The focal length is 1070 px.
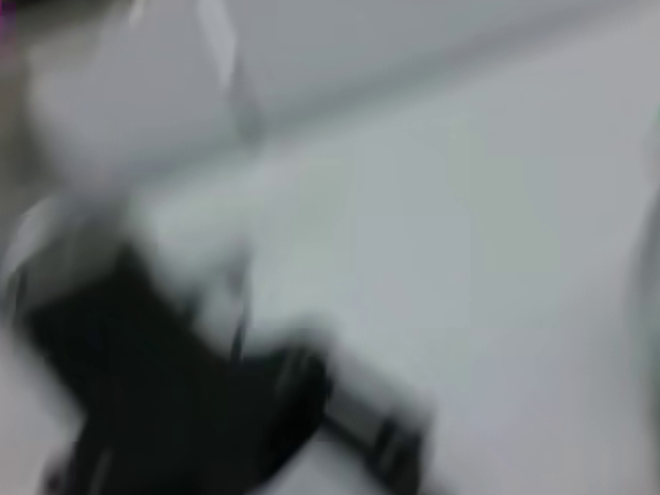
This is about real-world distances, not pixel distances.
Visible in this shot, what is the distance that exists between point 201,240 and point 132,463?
386 millimetres

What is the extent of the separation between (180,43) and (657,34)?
1.102 ft

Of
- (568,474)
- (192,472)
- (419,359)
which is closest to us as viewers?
(192,472)

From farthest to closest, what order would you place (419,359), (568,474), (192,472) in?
1. (419,359)
2. (568,474)
3. (192,472)

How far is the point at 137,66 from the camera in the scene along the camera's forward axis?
2.415 feet

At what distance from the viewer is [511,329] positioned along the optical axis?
1.811 feet

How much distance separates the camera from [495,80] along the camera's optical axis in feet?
2.525

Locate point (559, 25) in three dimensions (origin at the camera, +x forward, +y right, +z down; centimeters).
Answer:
(78.1, 16.9, -16.4)

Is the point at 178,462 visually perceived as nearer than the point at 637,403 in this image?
Yes

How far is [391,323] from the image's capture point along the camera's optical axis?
23.02 inches

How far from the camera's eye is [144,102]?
0.751 meters

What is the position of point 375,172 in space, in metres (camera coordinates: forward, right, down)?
(0.716, 0.030, -0.050)

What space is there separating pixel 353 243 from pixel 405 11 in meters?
0.193

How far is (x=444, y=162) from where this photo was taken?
27.63 inches

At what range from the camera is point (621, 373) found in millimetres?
505

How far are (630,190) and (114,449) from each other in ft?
1.239

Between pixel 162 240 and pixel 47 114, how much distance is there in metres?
0.119

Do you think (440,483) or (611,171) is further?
(611,171)

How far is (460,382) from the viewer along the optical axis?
0.533 m

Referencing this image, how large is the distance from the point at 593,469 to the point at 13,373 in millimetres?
360

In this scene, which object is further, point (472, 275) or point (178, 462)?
point (472, 275)

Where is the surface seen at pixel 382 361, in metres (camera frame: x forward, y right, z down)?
(0.563, 0.027, 0.059)

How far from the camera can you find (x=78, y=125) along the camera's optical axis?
0.750 metres
